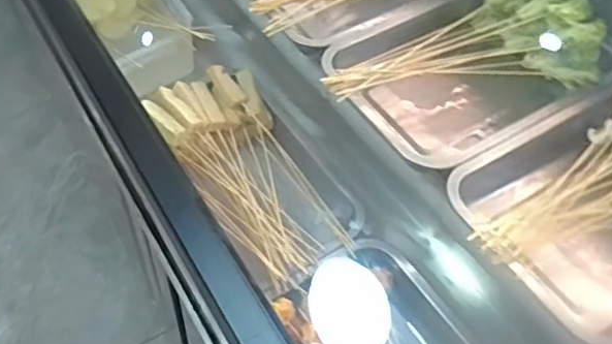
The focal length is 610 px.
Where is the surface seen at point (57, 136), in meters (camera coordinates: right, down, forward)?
(-0.718, -0.099, 1.678)

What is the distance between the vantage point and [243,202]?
734mm

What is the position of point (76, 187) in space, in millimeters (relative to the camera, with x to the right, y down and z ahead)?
(-631, 44, 1613)

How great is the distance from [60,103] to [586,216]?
149.1 centimetres

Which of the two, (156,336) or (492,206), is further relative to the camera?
(156,336)

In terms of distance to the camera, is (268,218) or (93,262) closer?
(268,218)

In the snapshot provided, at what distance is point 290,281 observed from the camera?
67.2cm

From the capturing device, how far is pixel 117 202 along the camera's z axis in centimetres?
158.8

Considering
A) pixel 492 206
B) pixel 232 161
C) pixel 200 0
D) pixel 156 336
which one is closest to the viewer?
pixel 492 206

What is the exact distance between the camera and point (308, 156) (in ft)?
2.572

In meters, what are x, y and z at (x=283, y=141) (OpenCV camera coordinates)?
(-0.033, -0.040, 0.791)

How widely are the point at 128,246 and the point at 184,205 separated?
86.6 cm

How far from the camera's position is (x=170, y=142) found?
0.754 m

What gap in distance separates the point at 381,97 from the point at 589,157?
245mm

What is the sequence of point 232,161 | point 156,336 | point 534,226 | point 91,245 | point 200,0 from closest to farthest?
1. point 534,226
2. point 232,161
3. point 200,0
4. point 156,336
5. point 91,245

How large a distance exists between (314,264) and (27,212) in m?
1.159

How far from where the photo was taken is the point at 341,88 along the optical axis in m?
0.711

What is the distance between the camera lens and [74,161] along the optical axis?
165.4 cm

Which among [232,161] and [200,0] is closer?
[232,161]

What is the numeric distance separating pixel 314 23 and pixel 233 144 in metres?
0.224

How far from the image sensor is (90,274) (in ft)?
4.878

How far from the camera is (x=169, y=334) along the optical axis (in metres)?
1.382

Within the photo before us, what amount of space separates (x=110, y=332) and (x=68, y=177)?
47.5cm
